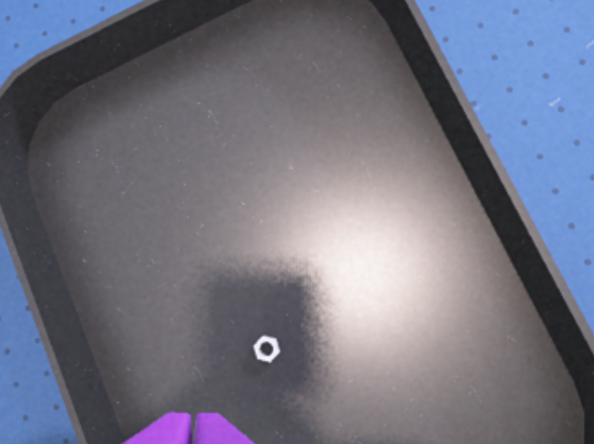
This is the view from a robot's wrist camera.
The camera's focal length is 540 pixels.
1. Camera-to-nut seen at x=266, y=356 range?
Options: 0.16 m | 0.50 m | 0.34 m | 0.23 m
0.23 m
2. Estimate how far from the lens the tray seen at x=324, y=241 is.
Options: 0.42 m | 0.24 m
0.24 m
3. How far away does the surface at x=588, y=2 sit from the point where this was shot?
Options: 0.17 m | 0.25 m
0.25 m
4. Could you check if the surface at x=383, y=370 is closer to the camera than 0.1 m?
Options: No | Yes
No
